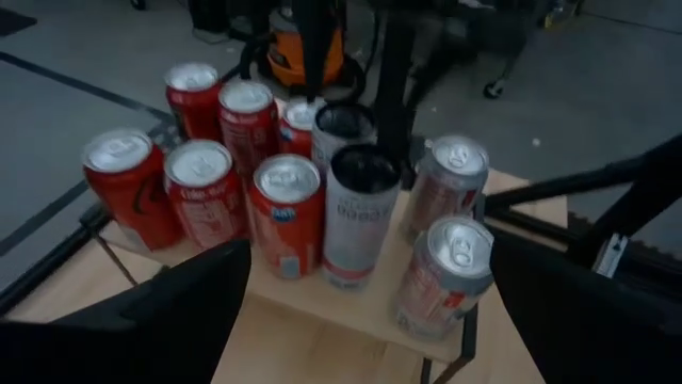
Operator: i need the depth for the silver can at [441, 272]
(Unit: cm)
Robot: Approximately 25.5 cm.
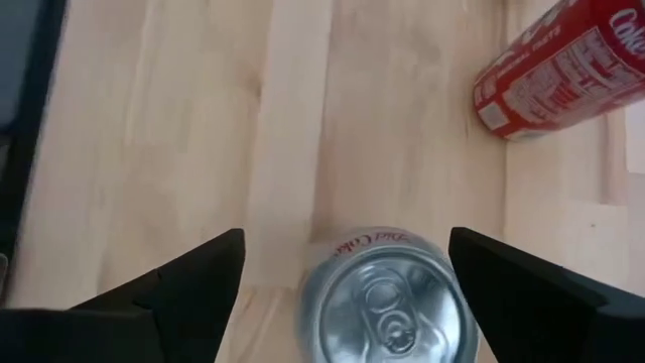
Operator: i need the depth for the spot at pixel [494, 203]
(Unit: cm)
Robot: Approximately 23.1 cm.
